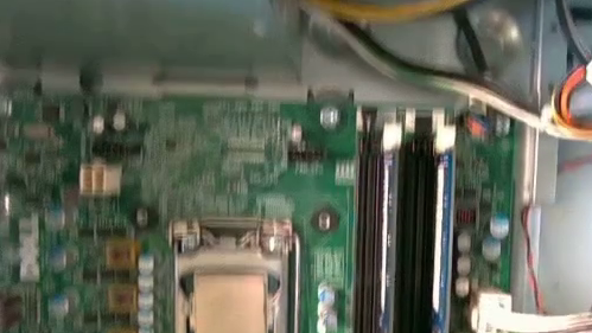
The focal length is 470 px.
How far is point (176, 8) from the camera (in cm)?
11.4
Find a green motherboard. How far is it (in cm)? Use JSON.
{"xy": [166, 244], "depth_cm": 19.5}
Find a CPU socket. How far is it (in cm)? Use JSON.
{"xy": [233, 260], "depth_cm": 19.4}
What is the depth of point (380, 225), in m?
0.196
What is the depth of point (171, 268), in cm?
19.4
